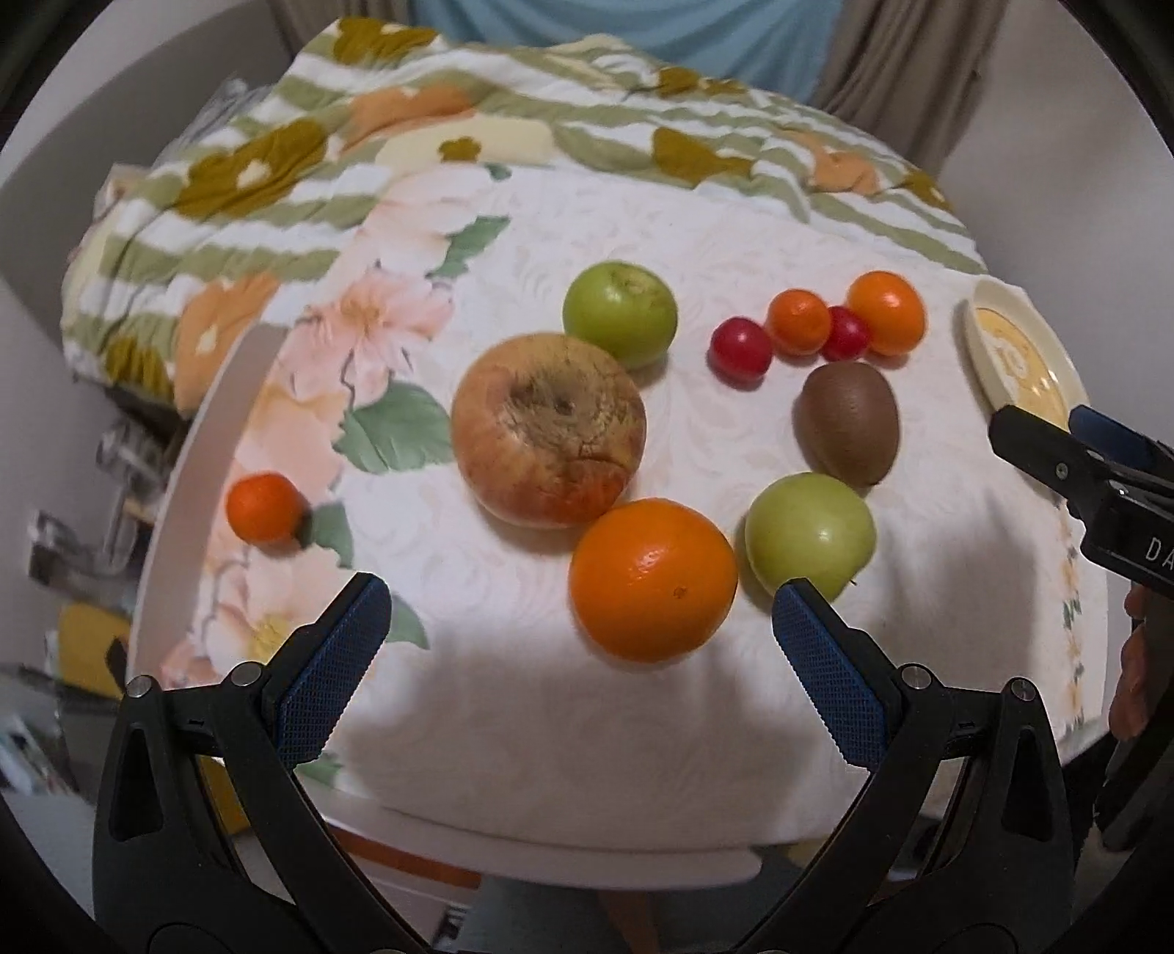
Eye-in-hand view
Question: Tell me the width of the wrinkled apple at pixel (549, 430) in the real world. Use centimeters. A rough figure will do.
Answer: 7

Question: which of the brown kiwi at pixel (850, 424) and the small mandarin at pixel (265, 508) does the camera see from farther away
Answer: brown kiwi

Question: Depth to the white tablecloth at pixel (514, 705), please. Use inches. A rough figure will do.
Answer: 6

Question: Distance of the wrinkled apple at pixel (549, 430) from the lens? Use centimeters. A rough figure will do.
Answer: 14

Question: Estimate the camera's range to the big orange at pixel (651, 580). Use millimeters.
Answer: 133

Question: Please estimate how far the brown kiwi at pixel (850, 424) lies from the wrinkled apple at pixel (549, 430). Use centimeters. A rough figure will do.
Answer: 14

